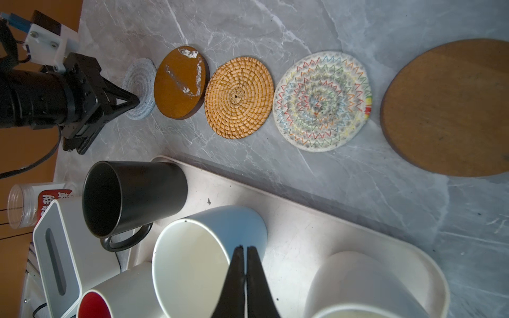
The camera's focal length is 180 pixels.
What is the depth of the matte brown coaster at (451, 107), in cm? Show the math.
Actual size ≈ 10.7 cm
Edge pixels: (444, 44), (444, 174)
Size in pixels = 174 − 44 = 130 px
Depth = focal length × actual size / size in pixels = 180 × 10.7 / 130 = 14.8 cm
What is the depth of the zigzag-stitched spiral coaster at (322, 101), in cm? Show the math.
Actual size ≈ 10.6 cm
Edge pixels: (308, 55), (335, 148)
Size in pixels = √((335 − 308)² + (148 − 55)²) = 97 px
Depth = focal length × actual size / size in pixels = 180 × 10.6 / 97 = 19.7 cm
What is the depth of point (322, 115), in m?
0.20
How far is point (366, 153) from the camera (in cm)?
18.5
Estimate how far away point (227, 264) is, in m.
0.20
